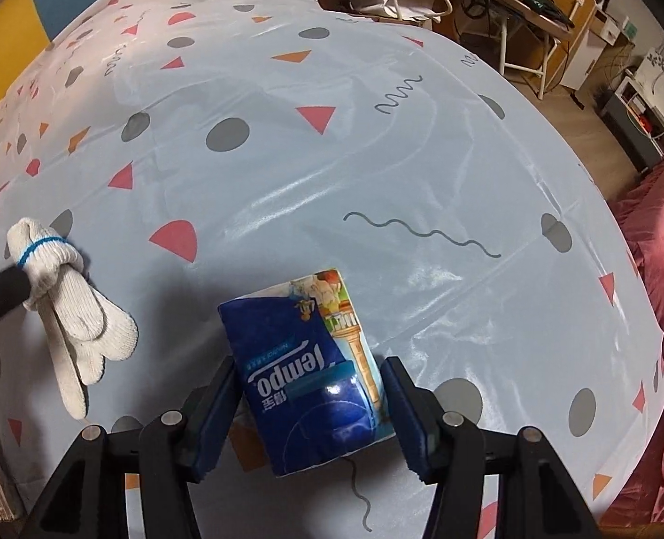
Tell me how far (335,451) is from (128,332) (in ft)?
0.398

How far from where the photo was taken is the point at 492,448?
65 mm

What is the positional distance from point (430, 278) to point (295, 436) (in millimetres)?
98

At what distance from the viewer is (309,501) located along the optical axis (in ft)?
0.338

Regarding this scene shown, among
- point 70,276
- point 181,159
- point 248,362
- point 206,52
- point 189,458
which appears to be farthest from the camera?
point 206,52

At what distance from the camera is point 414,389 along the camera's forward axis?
0.304 feet

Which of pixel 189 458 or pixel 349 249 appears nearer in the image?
pixel 189 458

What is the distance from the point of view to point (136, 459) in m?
0.055

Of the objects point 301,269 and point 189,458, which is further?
point 301,269

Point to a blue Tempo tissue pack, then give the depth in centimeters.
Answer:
(308, 370), 9.4 centimeters

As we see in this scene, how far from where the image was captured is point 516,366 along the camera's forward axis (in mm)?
126

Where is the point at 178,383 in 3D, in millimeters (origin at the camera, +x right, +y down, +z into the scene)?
(-76, 56, 120)

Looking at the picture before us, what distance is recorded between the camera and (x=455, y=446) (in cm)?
6.2

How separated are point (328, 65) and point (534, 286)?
224mm

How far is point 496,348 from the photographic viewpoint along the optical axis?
0.129 metres

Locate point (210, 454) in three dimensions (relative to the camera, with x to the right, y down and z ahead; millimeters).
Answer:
(-35, 54, 66)

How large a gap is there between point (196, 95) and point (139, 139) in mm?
57

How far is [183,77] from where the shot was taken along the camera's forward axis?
191 millimetres
